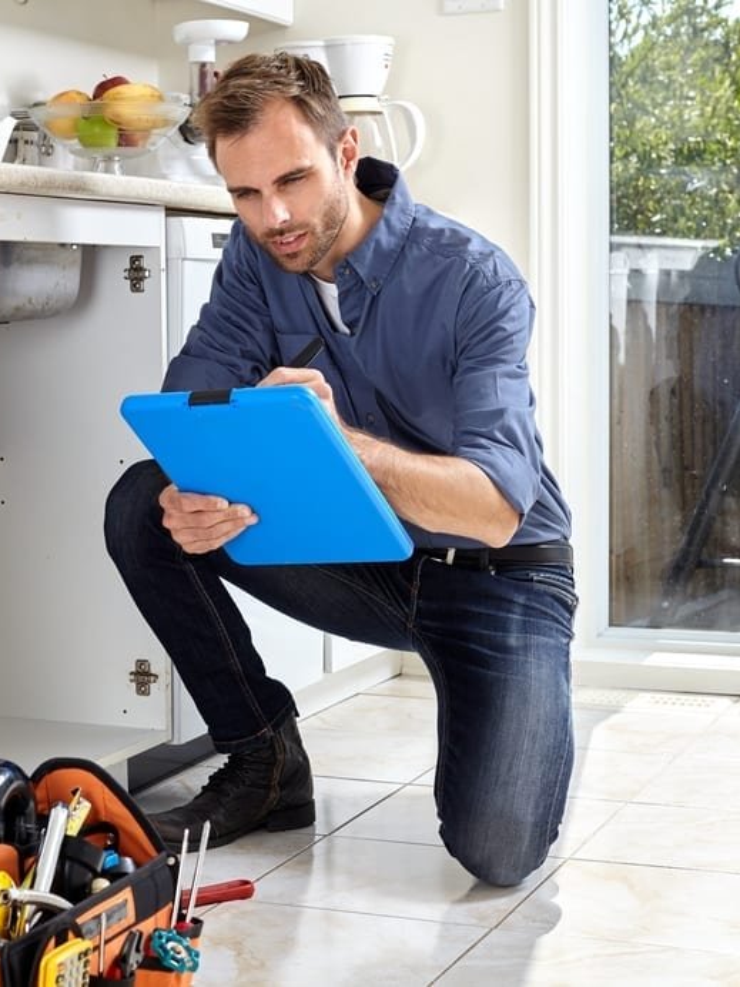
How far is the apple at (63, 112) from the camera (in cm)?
281.2
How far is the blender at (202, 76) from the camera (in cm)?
330.7
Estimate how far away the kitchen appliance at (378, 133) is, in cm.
349.6
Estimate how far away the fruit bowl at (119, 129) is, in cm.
280.9
